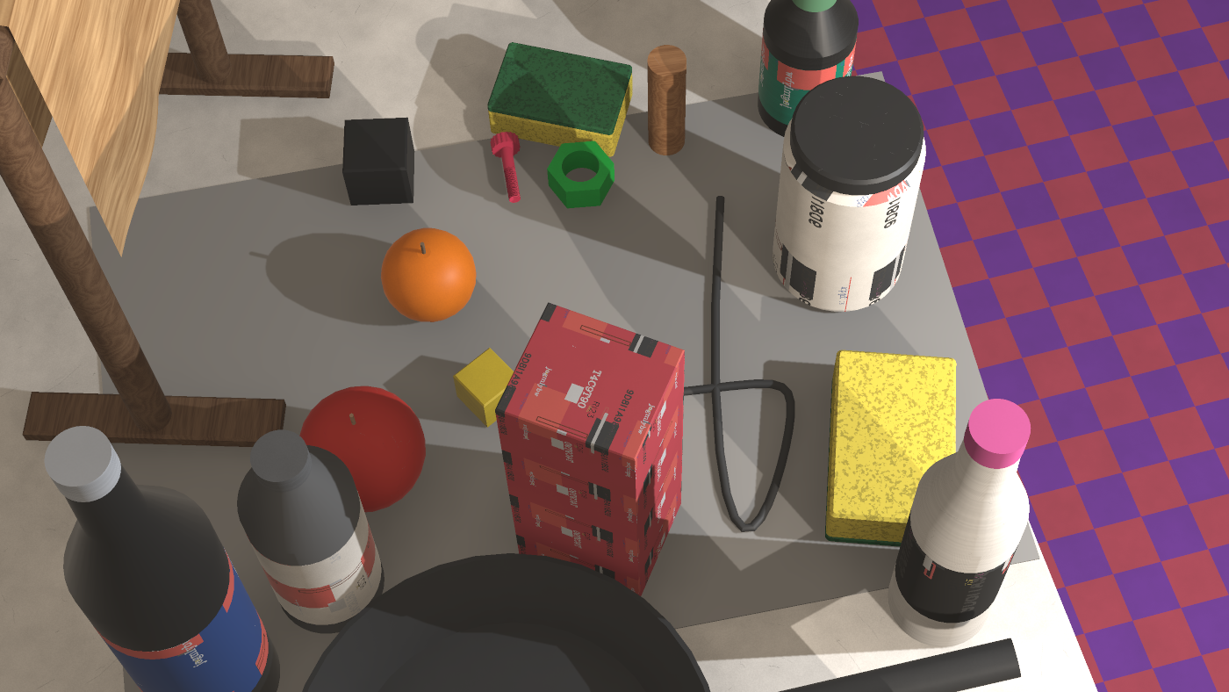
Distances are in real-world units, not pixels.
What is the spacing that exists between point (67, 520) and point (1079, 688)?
0.61m

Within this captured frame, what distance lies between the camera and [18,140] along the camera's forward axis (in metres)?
0.91

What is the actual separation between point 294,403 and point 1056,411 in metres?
0.99

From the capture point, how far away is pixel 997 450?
922 mm

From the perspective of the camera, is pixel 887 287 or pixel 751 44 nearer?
pixel 887 287

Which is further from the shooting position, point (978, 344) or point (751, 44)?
point (978, 344)

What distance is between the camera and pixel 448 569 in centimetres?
110.0

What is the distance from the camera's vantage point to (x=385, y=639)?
1101mm

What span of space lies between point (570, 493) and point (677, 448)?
7.7 cm

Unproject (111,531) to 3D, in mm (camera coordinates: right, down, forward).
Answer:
(-235, 87, 891)

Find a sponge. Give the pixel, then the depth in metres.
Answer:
[884,440], 1.139 metres

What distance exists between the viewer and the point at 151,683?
3.334 feet

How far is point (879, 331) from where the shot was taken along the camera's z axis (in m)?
1.22

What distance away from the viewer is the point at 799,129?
1.11 meters

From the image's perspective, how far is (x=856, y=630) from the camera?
112.4 cm

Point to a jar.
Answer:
(847, 192)

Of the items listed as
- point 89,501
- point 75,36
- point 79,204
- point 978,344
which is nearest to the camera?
point 89,501

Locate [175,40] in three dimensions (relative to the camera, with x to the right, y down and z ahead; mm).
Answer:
(-309, -215, 1344)

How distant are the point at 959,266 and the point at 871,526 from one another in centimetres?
95.1
